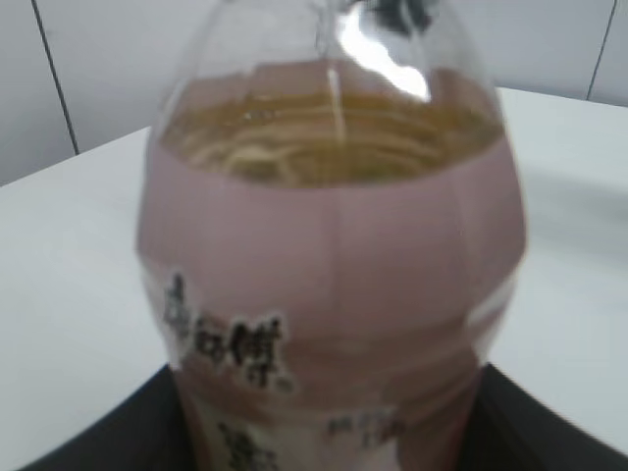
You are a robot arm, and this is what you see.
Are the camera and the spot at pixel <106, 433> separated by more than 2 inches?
yep
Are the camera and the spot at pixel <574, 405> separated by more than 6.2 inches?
yep
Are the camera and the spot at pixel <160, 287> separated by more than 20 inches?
nope
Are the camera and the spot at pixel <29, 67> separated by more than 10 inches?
yep
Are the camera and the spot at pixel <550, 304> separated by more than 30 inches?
nope
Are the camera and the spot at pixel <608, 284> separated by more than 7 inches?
yep
